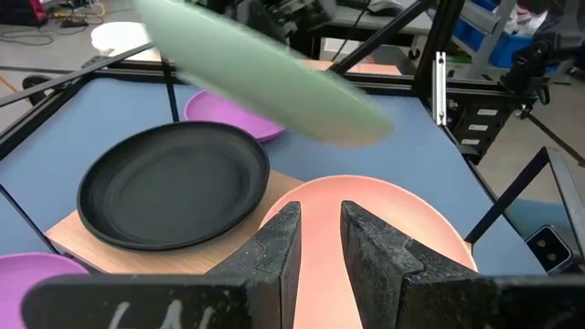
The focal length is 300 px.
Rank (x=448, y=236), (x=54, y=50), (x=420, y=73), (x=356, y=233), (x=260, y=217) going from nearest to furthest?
(x=356, y=233) → (x=448, y=236) → (x=260, y=217) → (x=420, y=73) → (x=54, y=50)

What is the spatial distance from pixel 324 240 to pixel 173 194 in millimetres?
176

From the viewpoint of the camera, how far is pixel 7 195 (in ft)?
0.83

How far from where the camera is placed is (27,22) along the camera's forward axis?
10.175 feet

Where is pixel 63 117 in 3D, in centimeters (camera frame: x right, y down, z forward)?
(-41.0, -8.8, 51.9)

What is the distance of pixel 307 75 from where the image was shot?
5.58 inches

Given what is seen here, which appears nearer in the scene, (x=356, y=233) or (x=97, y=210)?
(x=356, y=233)

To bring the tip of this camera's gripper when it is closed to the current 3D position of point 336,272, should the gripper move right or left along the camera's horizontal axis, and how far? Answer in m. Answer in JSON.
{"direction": "right", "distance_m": 0.030}

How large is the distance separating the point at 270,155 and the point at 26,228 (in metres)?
0.32

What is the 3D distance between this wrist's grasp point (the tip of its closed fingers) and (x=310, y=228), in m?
0.20

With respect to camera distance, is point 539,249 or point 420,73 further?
point 420,73

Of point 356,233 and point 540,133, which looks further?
point 540,133

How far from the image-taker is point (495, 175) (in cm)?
178.6

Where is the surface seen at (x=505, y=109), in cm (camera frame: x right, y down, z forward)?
(49.7, -13.7, 69.3)

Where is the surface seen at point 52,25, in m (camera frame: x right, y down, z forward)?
(-2.657, -1.557, 3.214)

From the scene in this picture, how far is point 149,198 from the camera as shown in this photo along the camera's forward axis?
1.064ft

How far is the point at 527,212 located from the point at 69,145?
0.69 meters

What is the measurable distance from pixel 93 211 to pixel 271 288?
0.31 metres

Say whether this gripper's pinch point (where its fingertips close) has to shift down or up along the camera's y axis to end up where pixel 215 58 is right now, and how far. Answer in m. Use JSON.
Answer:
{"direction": "up", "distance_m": 0.072}

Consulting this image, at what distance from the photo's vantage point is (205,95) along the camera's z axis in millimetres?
565

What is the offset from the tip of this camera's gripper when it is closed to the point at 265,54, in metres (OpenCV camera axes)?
(-0.024, -0.071, 0.027)

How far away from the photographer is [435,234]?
27.8 centimetres

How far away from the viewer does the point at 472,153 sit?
51.3 cm

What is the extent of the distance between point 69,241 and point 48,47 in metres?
3.49

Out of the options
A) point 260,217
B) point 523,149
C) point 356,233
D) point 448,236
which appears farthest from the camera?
point 523,149

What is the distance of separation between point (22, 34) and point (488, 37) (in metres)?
4.23

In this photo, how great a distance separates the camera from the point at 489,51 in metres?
2.07
